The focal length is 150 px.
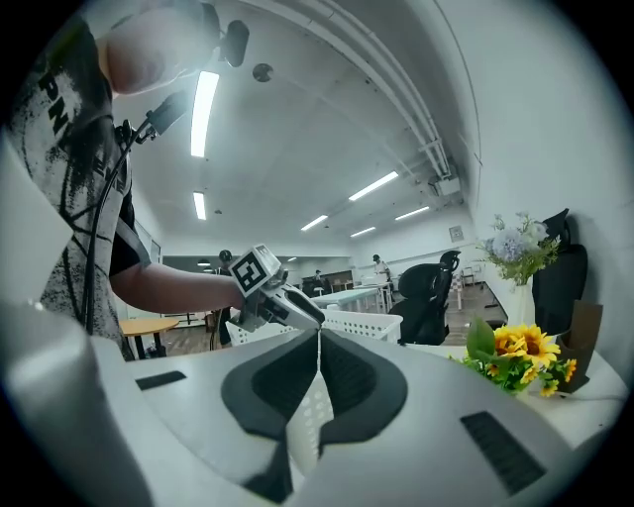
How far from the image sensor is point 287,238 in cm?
554.3

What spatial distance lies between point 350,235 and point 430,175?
3.819 m

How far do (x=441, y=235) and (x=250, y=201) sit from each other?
654.9 centimetres

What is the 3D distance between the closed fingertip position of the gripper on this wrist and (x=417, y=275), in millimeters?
682

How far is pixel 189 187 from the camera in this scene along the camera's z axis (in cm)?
300.9

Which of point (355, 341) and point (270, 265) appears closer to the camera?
point (355, 341)

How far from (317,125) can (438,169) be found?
246.1cm

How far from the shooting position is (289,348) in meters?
0.081

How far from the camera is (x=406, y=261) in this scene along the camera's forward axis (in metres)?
5.106

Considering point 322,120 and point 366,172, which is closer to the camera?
point 322,120

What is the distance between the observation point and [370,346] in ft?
0.243

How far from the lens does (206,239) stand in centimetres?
435.6

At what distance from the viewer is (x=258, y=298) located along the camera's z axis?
23.3cm

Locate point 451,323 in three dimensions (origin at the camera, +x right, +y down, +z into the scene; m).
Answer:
(2.320, 1.192, 1.989)

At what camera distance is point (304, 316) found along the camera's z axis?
0.808 feet

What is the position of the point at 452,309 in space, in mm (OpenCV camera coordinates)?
(2921, 1185, 2542)

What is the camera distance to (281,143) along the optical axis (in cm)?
247.6

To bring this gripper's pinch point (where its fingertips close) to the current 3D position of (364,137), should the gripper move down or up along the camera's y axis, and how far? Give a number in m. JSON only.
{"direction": "up", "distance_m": 2.403}

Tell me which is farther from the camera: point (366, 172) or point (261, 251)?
point (366, 172)

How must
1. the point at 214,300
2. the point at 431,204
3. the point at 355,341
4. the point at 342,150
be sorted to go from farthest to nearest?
the point at 431,204 > the point at 342,150 > the point at 214,300 > the point at 355,341

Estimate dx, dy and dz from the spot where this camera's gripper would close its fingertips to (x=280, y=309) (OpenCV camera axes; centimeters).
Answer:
(-5.8, 3.9, 13.7)

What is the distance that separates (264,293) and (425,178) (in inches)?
178.23

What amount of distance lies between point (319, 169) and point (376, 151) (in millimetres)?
1403

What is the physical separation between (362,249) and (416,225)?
7.472 feet

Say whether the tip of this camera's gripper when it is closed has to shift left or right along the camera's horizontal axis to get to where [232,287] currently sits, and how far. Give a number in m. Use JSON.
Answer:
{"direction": "left", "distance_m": 0.164}

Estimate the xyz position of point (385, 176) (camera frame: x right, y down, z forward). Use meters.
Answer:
(1.300, -1.539, 2.586)

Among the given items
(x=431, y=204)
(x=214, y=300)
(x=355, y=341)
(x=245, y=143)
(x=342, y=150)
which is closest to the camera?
(x=355, y=341)
